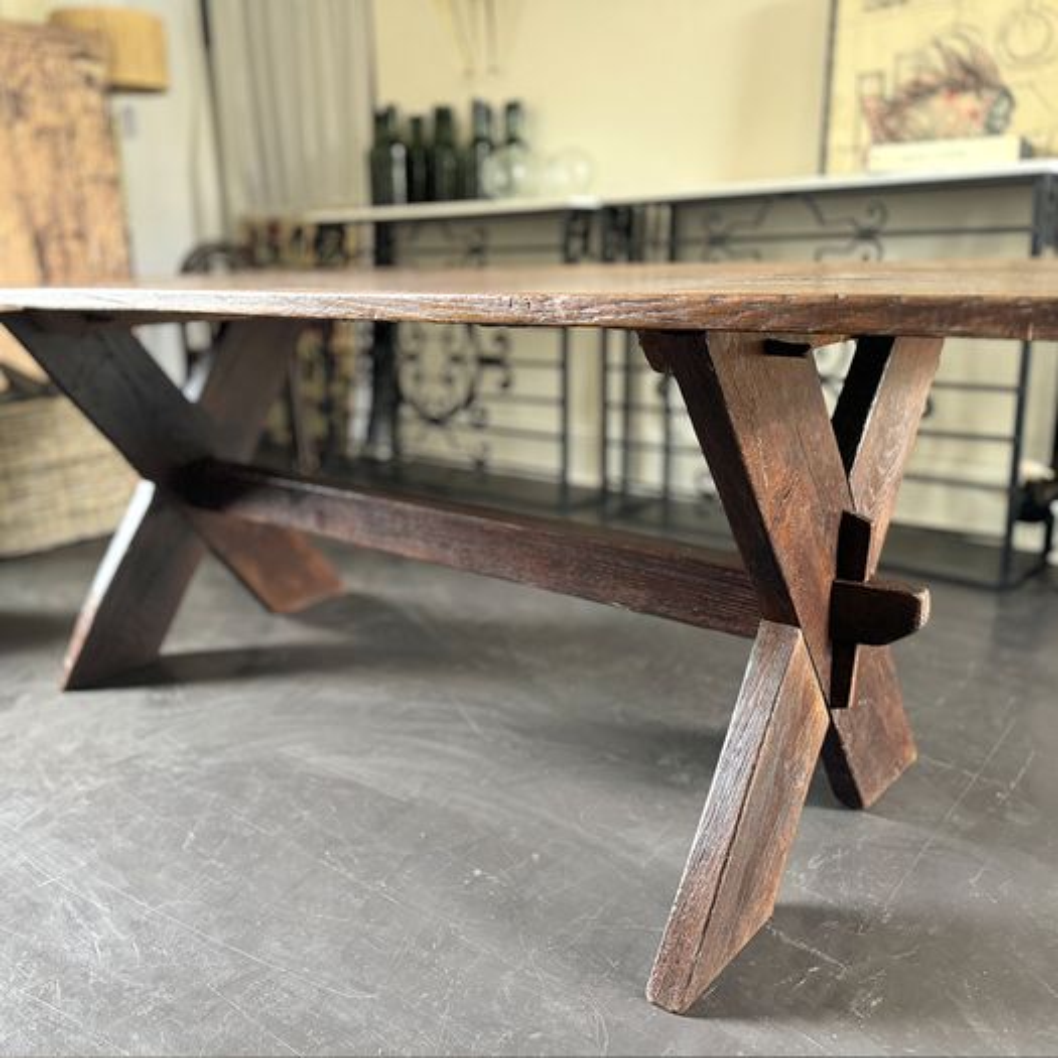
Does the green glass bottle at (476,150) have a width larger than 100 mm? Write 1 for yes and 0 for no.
0

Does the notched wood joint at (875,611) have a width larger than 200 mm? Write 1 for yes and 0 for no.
0

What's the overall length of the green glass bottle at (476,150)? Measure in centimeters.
25.9 cm

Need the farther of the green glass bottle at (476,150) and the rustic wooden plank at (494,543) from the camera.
The green glass bottle

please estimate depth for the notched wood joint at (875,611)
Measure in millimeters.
1967 mm

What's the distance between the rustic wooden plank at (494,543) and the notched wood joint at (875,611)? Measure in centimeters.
61.2 cm

